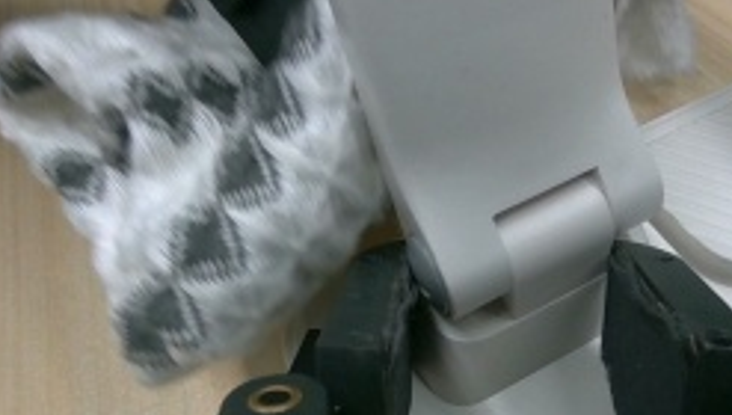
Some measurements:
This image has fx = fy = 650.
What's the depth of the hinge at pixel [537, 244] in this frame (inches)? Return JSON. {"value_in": 3.4}
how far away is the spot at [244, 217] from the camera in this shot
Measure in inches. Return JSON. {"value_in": 4.0}
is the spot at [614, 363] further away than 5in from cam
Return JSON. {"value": false}
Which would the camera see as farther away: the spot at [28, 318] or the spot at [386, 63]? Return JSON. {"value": "spot at [28, 318]"}
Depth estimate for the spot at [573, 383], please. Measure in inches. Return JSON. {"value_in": 4.6}
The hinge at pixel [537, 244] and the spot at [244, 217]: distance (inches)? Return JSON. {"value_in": 1.7}
